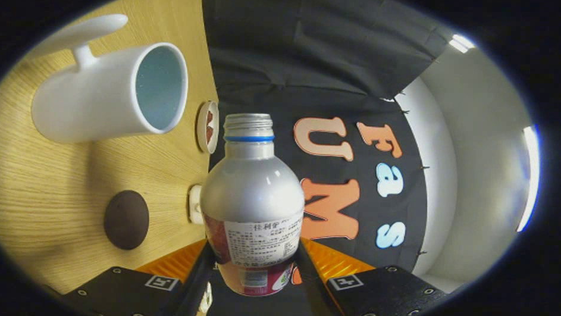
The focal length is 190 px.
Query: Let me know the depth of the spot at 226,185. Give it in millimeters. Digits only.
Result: 96
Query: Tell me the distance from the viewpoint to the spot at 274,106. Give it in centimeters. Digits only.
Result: 100.8
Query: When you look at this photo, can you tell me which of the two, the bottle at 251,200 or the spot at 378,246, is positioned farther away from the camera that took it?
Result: spot at 378,246
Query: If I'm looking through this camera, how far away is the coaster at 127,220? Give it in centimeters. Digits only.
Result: 18.1
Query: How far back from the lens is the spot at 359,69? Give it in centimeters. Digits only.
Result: 90.9
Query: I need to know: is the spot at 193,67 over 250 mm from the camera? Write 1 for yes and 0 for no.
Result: 1
